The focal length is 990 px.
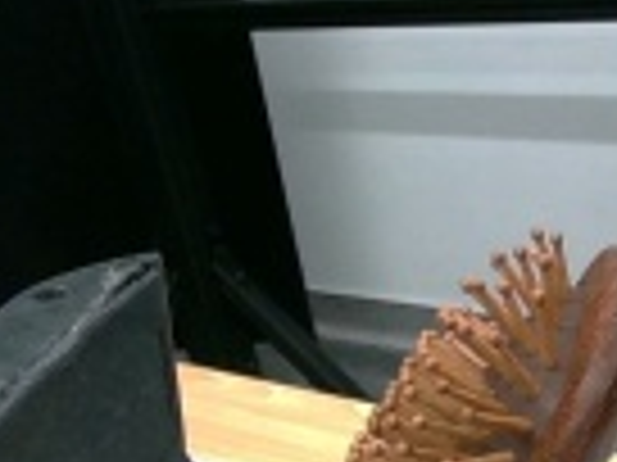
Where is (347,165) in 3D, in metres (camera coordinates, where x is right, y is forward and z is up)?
(0.075, 1.760, 0.115)

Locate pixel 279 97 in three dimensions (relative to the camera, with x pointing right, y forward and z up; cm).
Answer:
(-4.2, 179.6, 23.6)

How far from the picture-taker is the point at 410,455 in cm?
18.5

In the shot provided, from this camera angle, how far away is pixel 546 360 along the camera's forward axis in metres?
0.179

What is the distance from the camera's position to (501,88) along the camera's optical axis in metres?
1.502

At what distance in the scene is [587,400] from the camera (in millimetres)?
160

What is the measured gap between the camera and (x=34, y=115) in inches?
61.96

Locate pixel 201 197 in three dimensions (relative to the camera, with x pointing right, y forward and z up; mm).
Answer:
(-155, 1621, 53)

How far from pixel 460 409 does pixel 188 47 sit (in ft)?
4.559

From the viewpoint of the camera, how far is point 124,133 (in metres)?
1.604

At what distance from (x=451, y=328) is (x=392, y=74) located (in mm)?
1450

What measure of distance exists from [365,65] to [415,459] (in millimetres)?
1499

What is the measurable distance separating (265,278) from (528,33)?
22.72 inches

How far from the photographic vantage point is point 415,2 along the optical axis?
1178 mm

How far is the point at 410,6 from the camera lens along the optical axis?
3.881 ft

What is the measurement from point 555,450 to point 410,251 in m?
1.589

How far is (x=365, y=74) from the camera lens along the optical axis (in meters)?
1.659
